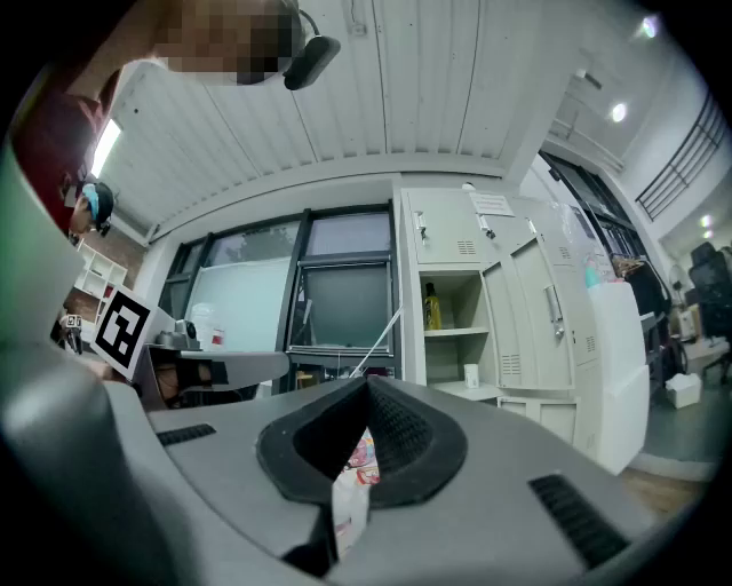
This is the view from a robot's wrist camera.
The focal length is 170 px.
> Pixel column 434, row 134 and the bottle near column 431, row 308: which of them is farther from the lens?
Pixel column 434, row 134
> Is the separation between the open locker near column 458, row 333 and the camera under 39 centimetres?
No
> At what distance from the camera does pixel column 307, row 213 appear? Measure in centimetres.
Around 179.1 centimetres
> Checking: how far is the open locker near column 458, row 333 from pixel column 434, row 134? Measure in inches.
Around 72.7 inches
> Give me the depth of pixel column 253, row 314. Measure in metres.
Around 1.510 metres
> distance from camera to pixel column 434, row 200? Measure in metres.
Around 0.749 metres
